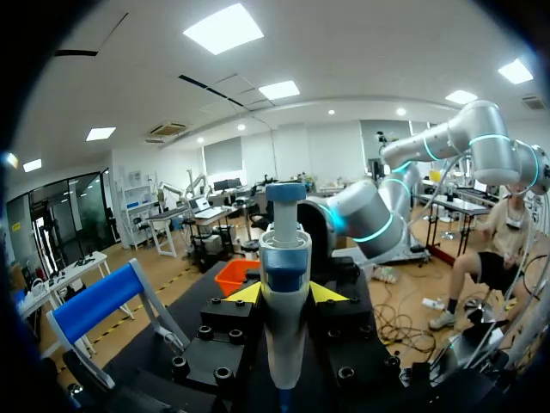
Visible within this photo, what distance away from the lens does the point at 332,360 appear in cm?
6.7

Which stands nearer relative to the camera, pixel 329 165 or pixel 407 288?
pixel 407 288

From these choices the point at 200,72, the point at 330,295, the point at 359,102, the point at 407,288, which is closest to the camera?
the point at 330,295

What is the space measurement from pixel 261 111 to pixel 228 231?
2615mm

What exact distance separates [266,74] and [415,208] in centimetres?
450.8

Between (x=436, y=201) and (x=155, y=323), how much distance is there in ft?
8.639

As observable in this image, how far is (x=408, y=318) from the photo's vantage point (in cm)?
103.8

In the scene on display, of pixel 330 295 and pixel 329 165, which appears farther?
pixel 329 165

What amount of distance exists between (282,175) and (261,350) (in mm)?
5137

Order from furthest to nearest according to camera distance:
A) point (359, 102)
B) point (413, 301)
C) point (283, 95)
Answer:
point (359, 102) > point (283, 95) > point (413, 301)

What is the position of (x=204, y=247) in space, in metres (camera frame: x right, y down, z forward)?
(-1.089, 0.444, 2.337)

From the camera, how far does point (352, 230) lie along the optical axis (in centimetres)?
33.6

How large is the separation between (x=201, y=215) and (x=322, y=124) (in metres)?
4.262

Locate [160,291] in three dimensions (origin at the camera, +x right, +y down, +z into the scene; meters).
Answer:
(-1.559, 0.960, 1.773)

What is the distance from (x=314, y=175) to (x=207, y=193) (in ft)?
10.251

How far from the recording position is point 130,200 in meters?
3.416

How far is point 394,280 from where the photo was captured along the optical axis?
153.9 cm

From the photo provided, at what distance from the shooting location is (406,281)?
149.3cm

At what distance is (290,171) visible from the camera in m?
5.197

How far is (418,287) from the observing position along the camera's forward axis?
4.420 ft

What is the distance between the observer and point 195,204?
7.341ft

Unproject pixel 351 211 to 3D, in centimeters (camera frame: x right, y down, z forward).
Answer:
(12.6, -0.7, 32.2)

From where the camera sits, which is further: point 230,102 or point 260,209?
point 260,209
